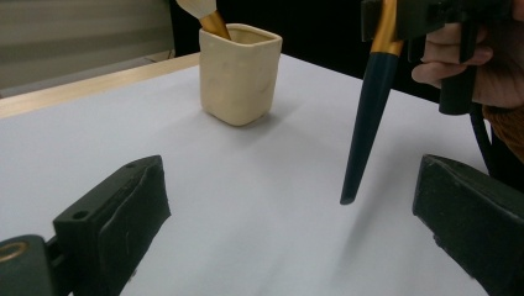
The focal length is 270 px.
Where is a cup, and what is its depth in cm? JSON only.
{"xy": [239, 59], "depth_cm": 29.6}
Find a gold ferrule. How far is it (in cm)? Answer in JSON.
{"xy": [211, 21], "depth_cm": 30.4}
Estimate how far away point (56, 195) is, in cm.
23.1
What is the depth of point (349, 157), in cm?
17.7
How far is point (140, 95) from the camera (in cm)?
39.2
